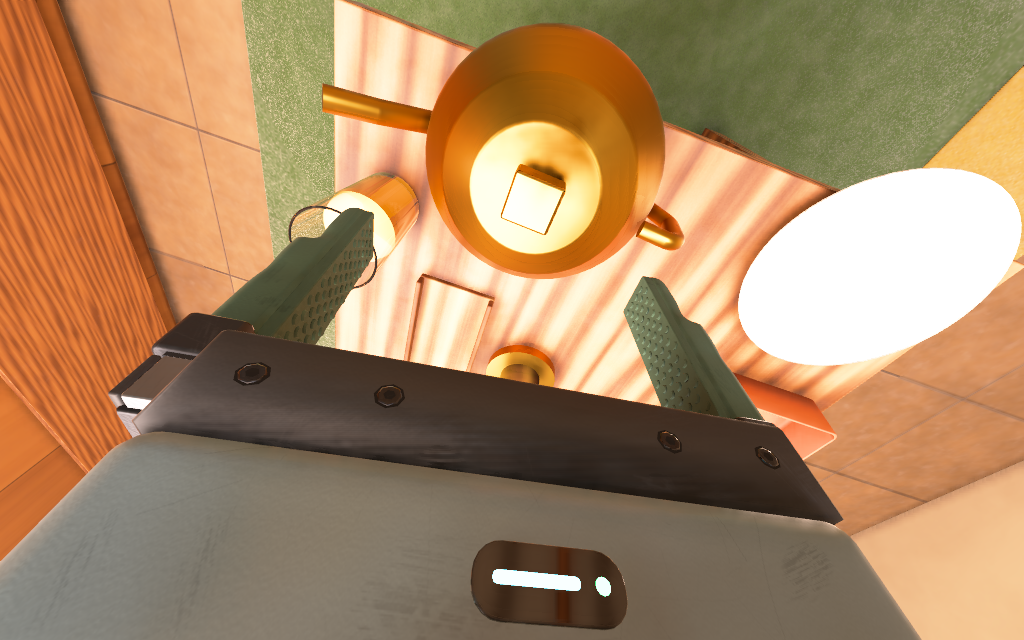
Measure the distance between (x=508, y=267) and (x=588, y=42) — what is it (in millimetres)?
140

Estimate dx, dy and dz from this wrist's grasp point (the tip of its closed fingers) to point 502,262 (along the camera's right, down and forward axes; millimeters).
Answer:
(-6, -19, 111)

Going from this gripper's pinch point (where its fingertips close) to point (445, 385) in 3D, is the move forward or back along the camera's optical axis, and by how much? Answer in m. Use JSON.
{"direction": "back", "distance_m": 0.088}

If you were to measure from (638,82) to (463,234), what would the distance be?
0.459 ft

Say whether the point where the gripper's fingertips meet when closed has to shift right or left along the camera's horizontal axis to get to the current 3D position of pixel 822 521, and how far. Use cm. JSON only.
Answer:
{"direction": "right", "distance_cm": 5.4}

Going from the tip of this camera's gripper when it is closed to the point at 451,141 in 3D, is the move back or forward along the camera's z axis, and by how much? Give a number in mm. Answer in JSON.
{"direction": "forward", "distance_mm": 67}

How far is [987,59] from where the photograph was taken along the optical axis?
768 millimetres

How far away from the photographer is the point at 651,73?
0.862m

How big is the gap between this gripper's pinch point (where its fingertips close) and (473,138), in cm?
10.4

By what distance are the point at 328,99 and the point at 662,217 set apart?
237 millimetres

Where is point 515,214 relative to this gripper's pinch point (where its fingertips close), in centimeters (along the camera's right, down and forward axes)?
(0.3, -3.9, 6.0)

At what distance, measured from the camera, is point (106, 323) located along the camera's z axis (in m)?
1.316

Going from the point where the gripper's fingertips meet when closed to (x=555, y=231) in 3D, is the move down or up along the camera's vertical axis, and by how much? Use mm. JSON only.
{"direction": "up", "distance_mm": 34}

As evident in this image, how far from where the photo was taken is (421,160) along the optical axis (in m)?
0.345

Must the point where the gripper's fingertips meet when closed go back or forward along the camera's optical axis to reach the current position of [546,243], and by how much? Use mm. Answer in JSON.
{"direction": "forward", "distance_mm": 87}

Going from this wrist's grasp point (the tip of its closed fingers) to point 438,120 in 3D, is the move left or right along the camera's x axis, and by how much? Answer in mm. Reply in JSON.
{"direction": "left", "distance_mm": 46}

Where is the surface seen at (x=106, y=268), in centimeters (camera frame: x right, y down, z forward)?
(-141.1, -17.9, 125.4)

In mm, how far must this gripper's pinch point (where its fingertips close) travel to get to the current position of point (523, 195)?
71

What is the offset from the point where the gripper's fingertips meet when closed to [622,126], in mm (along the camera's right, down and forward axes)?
(63, -86, 51)

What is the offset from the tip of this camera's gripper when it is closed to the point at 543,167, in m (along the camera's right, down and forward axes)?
(0.019, -0.066, 0.058)
